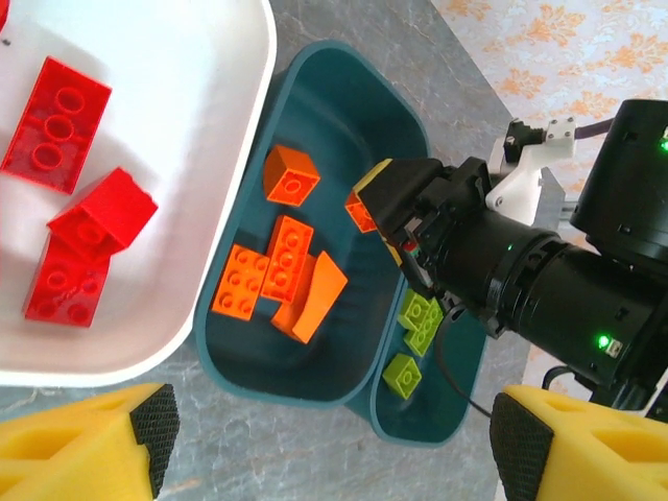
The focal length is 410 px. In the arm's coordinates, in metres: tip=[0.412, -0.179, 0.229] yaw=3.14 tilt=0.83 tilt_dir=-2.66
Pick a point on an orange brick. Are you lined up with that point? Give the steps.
Orange brick: pixel (290, 237)
Where the gripper would land, going straight down: (104, 291)
Offset right in the picture ≈ 0.137 m
Offset up in the picture ≈ 0.022 m
Picture right, in the arm's axes = (cos(yaw), sin(yaw)) = (cos(3.14), sin(3.14)) = (-1.000, 0.002)
Picture up, in the arm's axes = (-sin(yaw), cos(yaw)) = (-0.002, -1.000)
Move = offset right × picture right + offset up × picture up = 0.137 × (-1.000, 0.002) + 0.022 × (-0.002, -1.000) = (-0.137, -0.022) m
New position = tip + move = (0.412, -0.179) + (-0.137, -0.022) = (0.275, -0.201) m
Length of the move = √((-0.137)² + (-0.022)²) = 0.139 m
Lined up (within 0.02 m)? 0.139 ≥ 0.02, so no
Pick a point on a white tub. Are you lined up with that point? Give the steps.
White tub: pixel (186, 67)
Where the gripper would land, going straight down: (104, 291)
Offset right in the picture ≈ 0.062 m
Offset up in the picture ≈ 0.140 m
Picture right, in the arm's axes = (cos(yaw), sin(yaw)) = (cos(3.14), sin(3.14)) = (-1.000, 0.002)
Picture up, in the arm's axes = (-sin(yaw), cos(yaw)) = (-0.002, -1.000)
Move = offset right × picture right + offset up × picture up = 0.062 × (-1.000, 0.002) + 0.140 × (-0.002, -1.000) = (-0.062, -0.140) m
New position = tip + move = (0.412, -0.179) + (-0.062, -0.140) = (0.350, -0.319) m
Length of the move = √((-0.062)² + (-0.140)²) = 0.153 m
Lined up (within 0.02 m)? 0.153 ≥ 0.02, so no
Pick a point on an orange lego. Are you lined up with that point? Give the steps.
Orange lego: pixel (290, 172)
Where the gripper would land, going straight down: (104, 291)
Offset right in the picture ≈ 0.131 m
Offset up in the picture ≈ 0.072 m
Picture right, in the arm's axes = (cos(yaw), sin(yaw)) = (cos(3.14), sin(3.14)) = (-1.000, 0.002)
Picture up, in the arm's axes = (-sin(yaw), cos(yaw)) = (-0.002, -1.000)
Move = offset right × picture right + offset up × picture up = 0.131 × (-1.000, 0.002) + 0.072 × (-0.002, -1.000) = (-0.131, -0.072) m
New position = tip + move = (0.412, -0.179) + (-0.131, -0.072) = (0.281, -0.251) m
Length of the move = √((-0.131)² + (-0.072)²) = 0.149 m
Lined up (within 0.02 m)? 0.149 ≥ 0.02, so no
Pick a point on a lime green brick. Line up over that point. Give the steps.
Lime green brick: pixel (402, 376)
Where the gripper would land, going straight down: (104, 291)
Offset right in the picture ≈ 0.268 m
Offset up in the picture ≈ -0.129 m
Picture right, in the arm's axes = (cos(yaw), sin(yaw)) = (cos(3.14), sin(3.14)) = (-1.000, 0.002)
Picture up, in the arm's axes = (-sin(yaw), cos(yaw)) = (-0.002, -1.000)
Move = offset right × picture right + offset up × picture up = 0.268 × (-1.000, 0.002) + (-0.129) × (-0.002, -1.000) = (-0.268, 0.130) m
New position = tip + move = (0.412, -0.179) + (-0.268, 0.130) = (0.144, -0.049) m
Length of the move = √((-0.268)² + 0.130²) = 0.298 m
Lined up already (within 0.02 m)? 0.298 ≥ 0.02, so no
